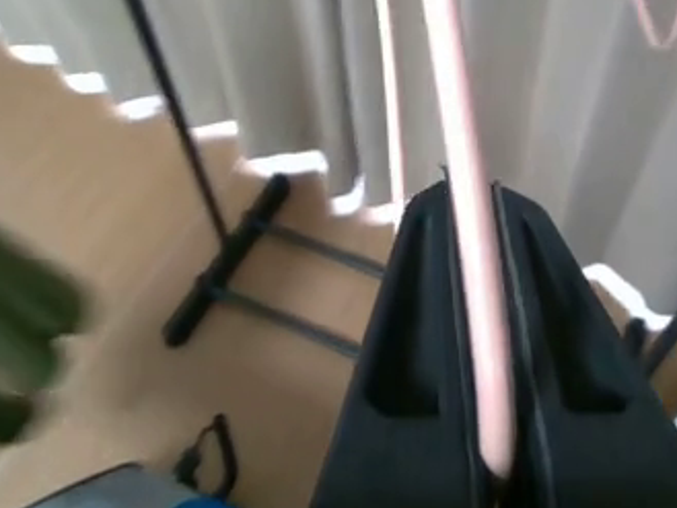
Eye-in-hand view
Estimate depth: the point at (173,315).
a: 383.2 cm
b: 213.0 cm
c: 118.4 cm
c
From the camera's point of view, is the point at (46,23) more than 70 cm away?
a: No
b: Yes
b
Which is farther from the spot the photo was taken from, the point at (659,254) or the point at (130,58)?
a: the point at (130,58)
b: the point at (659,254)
a
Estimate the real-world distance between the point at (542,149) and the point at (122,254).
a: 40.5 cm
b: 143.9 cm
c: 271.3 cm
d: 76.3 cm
d
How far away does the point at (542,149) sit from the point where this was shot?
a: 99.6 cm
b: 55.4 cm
a
